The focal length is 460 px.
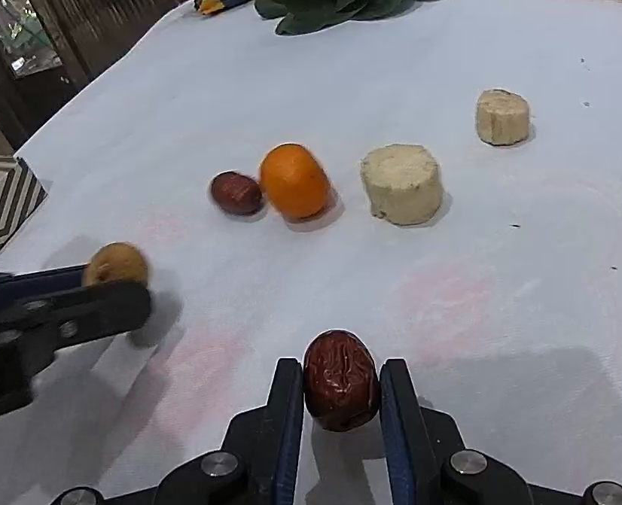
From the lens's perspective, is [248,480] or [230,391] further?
[230,391]

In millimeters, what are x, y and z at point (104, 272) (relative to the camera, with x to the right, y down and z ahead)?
(-79, 8, 165)

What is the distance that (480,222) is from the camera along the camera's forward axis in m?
0.172

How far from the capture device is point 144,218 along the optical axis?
0.240m

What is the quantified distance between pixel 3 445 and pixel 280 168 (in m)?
0.177

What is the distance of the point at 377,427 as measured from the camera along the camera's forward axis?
13.1cm

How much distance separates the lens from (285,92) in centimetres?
29.0

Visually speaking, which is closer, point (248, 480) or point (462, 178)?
point (248, 480)

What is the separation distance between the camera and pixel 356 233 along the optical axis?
0.614 feet

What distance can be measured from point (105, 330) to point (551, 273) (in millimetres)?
157

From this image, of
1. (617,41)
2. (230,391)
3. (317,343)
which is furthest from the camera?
(617,41)

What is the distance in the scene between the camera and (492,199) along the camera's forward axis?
17.7 centimetres

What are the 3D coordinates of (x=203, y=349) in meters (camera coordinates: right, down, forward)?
(-0.041, 0.036, 0.169)

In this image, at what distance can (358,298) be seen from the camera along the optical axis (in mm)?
165

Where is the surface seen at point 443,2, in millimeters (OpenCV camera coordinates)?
(107, -206, 331)

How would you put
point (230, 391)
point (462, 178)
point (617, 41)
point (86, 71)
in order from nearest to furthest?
point (230, 391), point (462, 178), point (617, 41), point (86, 71)

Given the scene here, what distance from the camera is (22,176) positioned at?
28.3cm

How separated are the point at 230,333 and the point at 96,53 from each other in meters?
1.162

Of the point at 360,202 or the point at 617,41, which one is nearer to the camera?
the point at 360,202

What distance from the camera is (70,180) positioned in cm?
30.7

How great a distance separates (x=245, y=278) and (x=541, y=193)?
4.98 inches

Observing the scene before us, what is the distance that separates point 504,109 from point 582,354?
0.382 ft

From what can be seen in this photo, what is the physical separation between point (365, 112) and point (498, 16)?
0.503 feet
